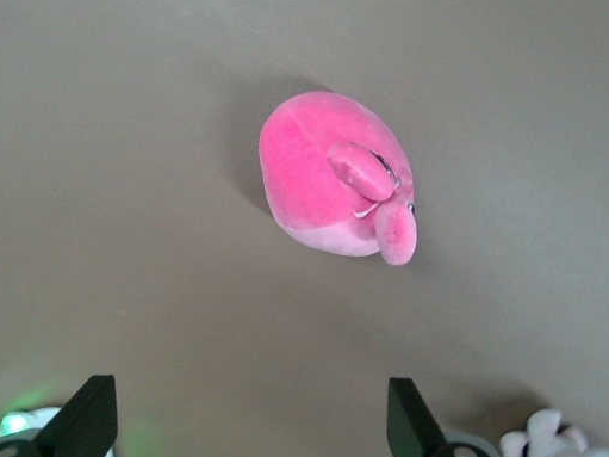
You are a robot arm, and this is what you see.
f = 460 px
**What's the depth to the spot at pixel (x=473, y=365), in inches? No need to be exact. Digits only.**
25

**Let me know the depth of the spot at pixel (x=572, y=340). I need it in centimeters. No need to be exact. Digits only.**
64

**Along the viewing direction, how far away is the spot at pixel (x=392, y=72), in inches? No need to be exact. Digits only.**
21

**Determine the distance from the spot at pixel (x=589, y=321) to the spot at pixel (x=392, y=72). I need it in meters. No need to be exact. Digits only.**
0.43

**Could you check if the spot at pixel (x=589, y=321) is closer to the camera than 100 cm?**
Yes.

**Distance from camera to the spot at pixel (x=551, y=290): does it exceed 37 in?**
No.

